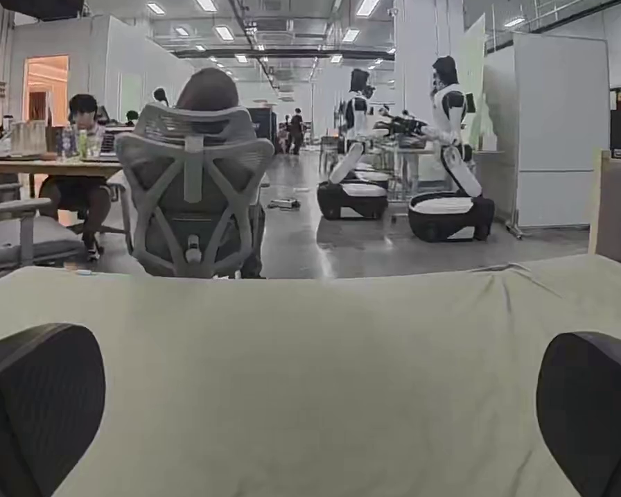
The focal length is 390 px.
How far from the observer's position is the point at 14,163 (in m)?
1.776

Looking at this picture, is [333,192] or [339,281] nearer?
[339,281]

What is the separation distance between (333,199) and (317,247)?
3.083 feet

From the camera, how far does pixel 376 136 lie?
3.642m

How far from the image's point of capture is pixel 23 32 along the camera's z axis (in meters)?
5.327

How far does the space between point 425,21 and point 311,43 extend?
2932 mm

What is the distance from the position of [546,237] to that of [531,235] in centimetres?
15.1

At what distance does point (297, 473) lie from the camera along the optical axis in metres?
0.488

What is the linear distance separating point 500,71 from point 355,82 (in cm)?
147.4

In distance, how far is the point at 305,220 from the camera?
13.033 feet

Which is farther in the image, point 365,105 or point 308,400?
point 365,105

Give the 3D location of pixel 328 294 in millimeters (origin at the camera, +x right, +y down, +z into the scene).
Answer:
(49, 127, 1075)

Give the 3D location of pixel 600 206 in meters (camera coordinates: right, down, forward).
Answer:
(1.028, -0.086, 1.162)

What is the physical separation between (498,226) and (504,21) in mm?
5613

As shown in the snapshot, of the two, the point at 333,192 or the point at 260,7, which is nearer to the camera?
the point at 333,192

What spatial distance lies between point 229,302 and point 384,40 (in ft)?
24.047

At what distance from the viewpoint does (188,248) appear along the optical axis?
1.375 metres

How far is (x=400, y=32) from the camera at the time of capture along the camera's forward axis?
5.325 meters

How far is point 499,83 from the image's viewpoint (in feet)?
10.364

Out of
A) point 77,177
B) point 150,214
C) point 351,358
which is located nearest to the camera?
point 351,358

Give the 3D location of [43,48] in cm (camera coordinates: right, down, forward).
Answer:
(-500.0, -330.8, 548.6)

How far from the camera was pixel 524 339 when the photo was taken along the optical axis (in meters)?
0.770

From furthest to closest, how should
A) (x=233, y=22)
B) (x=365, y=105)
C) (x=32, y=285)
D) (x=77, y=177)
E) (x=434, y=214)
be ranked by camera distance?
1. (x=233, y=22)
2. (x=365, y=105)
3. (x=434, y=214)
4. (x=77, y=177)
5. (x=32, y=285)
